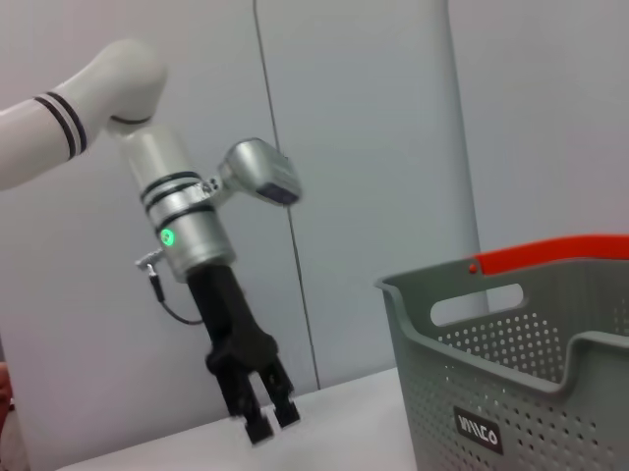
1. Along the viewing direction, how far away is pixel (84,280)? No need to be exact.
80 cm.
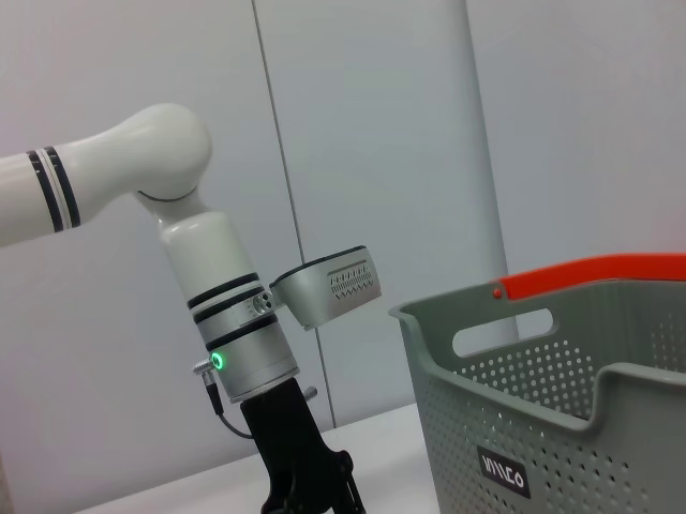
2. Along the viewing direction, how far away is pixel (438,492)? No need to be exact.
55 cm.
